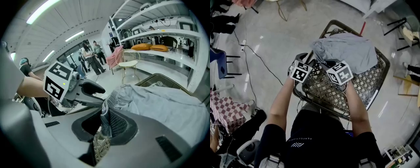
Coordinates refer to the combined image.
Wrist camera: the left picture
[request] What's the depth to the gathered waistband at pixel (106, 114)?
[reply] about 87 millimeters
[request] Find the distance between the gathered waistband at pixel (106, 114) and point (80, 95).
[reply] about 88 millimeters
[request] Where along the depth axis is point (129, 58), counting from the camera?
[reply] about 1845 millimeters
[request] Depth check: which is nearer the camera, point (75, 73) or point (123, 51)?
[reply] point (75, 73)
[request] In terms of depth, which comes first from the camera: point (137, 78) or point (80, 95)?
[reply] point (80, 95)
[request] how far away is point (75, 73) from point (129, 58)
[reply] about 2281 millimeters
